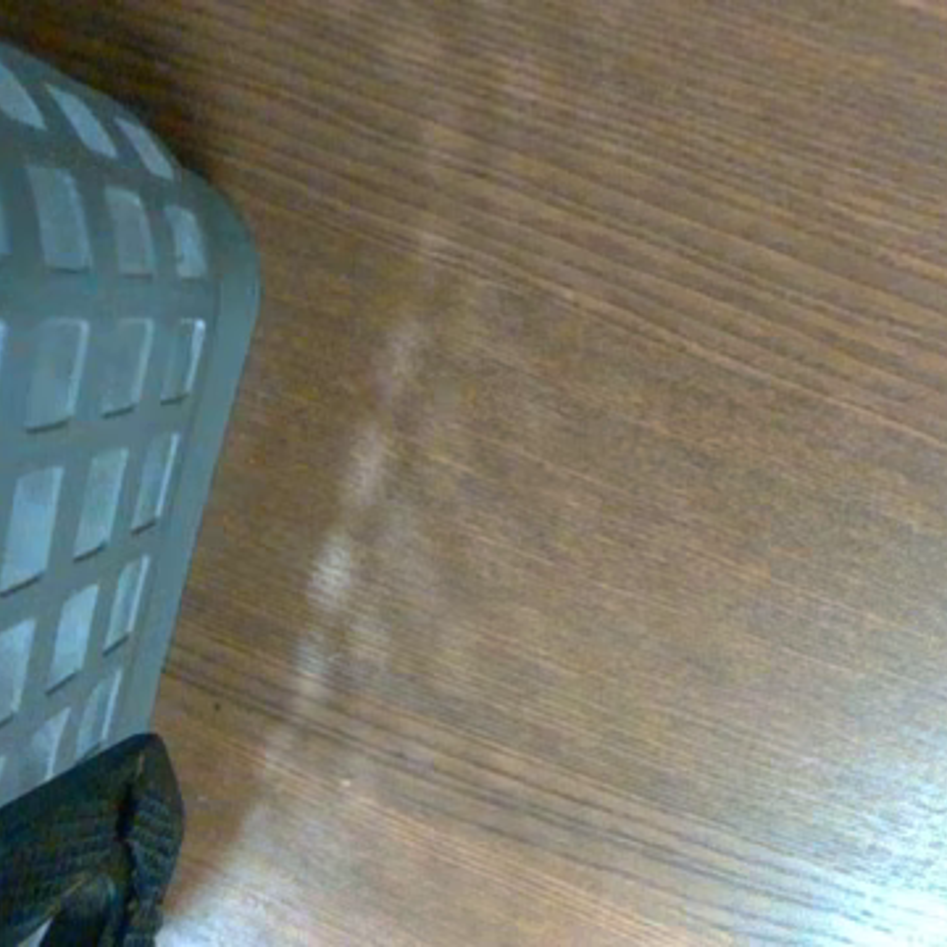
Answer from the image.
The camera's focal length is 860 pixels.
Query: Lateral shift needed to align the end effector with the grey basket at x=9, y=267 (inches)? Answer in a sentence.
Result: Centering the tool tip on the grey basket at x=9, y=267 calls for a sideways translation of 4 in to the left.
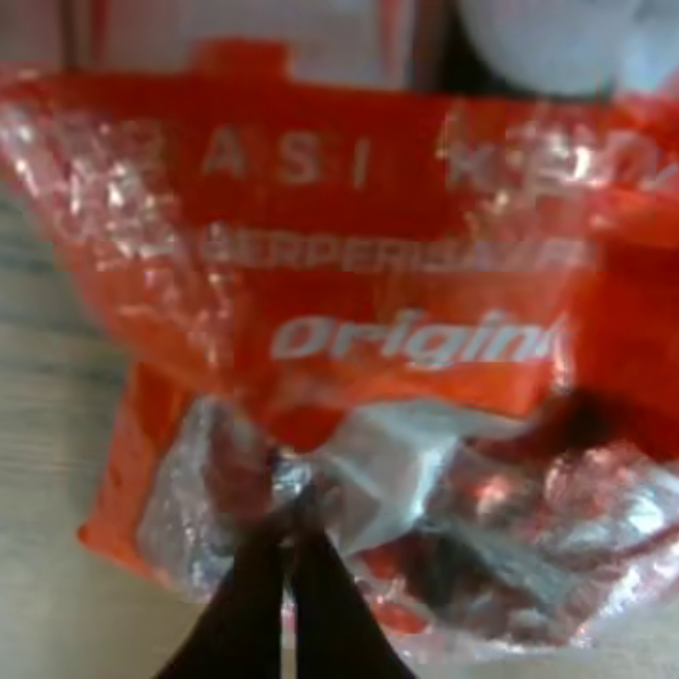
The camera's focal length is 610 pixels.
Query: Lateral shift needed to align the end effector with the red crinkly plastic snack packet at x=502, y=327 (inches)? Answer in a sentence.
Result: Centering the tool tip on the red crinkly plastic snack packet at x=502, y=327 calls for a sideways translation of 1 in to the right.
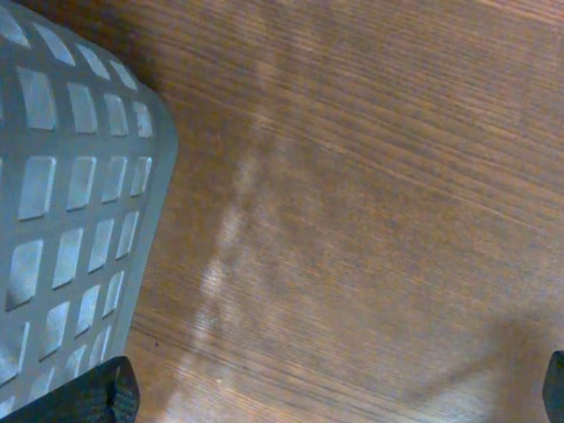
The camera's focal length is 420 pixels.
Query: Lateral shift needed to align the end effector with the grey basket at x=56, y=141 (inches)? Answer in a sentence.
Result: Centering the tool tip on the grey basket at x=56, y=141 calls for a sideways translation of 4 in to the left.
